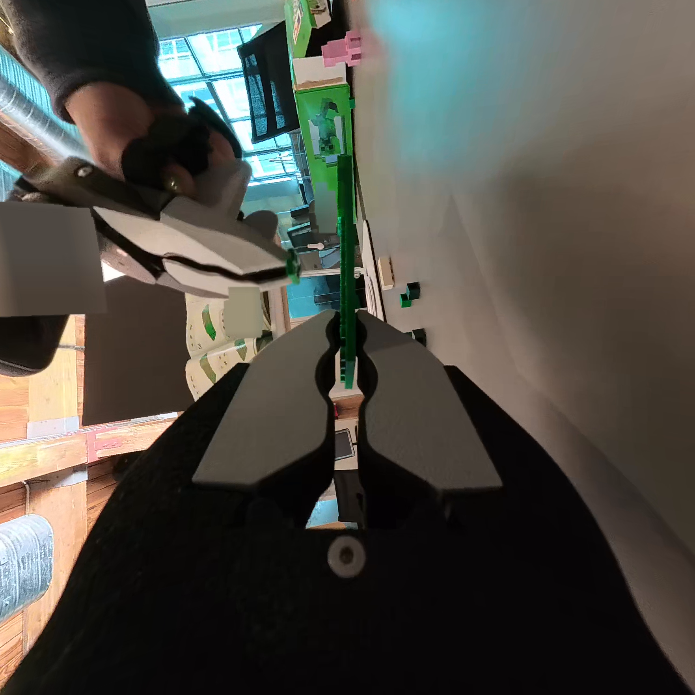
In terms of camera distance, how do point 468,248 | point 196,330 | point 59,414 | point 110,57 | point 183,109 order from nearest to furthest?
point 468,248 < point 110,57 < point 183,109 < point 196,330 < point 59,414

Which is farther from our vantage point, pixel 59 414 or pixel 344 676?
pixel 59 414

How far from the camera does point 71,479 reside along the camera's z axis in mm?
2573

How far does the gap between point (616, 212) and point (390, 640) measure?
0.279ft

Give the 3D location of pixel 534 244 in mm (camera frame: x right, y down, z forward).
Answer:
(54, -30, 92)

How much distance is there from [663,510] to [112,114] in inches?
10.44

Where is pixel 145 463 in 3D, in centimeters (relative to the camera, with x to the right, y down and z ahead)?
(-4.3, 2.4, 6.7)

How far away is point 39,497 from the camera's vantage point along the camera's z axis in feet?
8.308

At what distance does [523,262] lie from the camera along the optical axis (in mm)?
98

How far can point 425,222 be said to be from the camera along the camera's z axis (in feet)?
0.621

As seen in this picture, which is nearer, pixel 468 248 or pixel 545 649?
pixel 545 649

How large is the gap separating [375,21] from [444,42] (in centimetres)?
16.5

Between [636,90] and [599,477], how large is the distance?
8.4 cm

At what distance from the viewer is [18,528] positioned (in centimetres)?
174.9

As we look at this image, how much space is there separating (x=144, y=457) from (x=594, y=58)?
125 millimetres

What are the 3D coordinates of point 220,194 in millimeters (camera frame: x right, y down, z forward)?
(-61, -73, 148)

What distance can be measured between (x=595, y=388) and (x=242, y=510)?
8.5 centimetres

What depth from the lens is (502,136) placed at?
0.323 ft

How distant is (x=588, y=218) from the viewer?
2.81 inches

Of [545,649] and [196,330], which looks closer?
[545,649]

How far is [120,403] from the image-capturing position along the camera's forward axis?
59.4 centimetres

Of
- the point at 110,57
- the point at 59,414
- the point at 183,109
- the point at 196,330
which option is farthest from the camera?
the point at 59,414

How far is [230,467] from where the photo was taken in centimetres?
6.7
